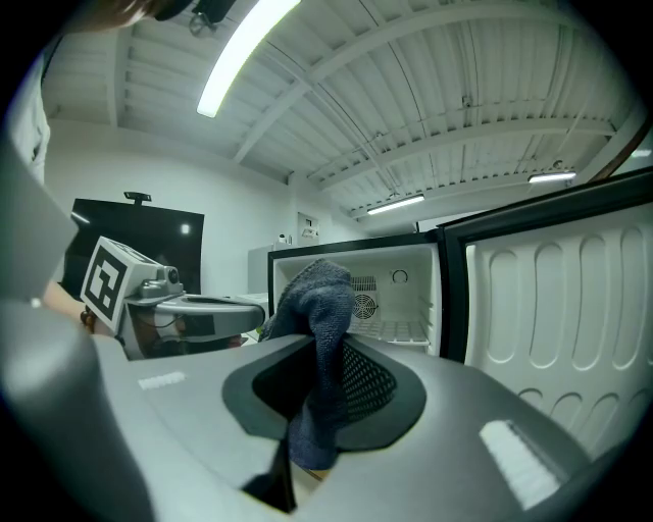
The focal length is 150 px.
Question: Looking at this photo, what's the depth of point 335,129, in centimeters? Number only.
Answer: 164.2

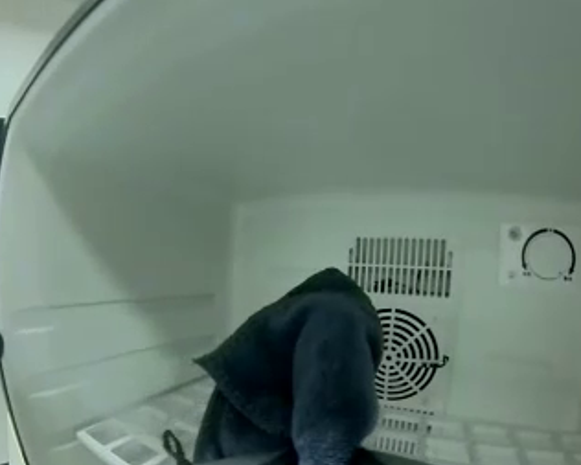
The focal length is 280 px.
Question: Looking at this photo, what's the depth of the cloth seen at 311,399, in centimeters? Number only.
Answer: 8.6

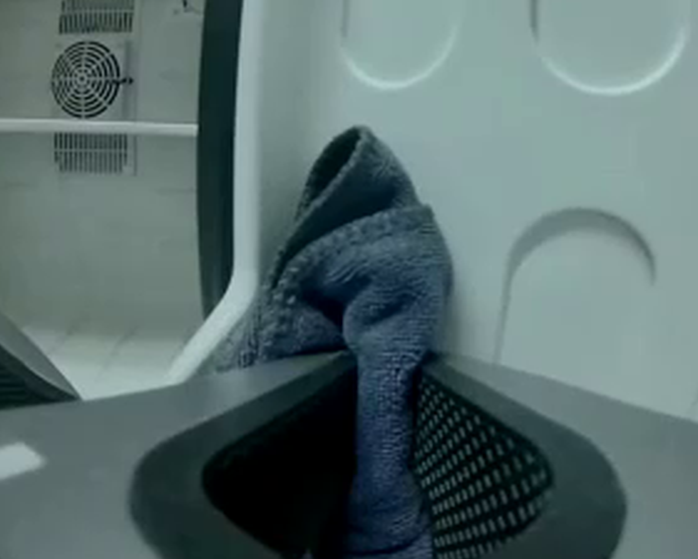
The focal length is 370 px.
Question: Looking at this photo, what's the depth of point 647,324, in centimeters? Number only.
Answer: 8.5

